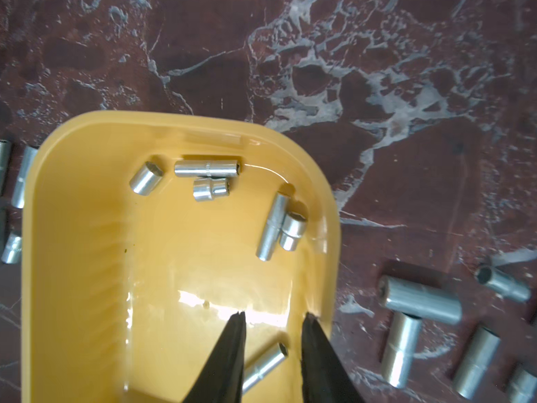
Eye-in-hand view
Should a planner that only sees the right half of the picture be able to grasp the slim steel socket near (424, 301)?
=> yes
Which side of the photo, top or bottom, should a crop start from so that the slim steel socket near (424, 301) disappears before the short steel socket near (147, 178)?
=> bottom
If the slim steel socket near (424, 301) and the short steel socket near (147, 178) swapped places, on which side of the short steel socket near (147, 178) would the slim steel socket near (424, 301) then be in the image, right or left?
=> left
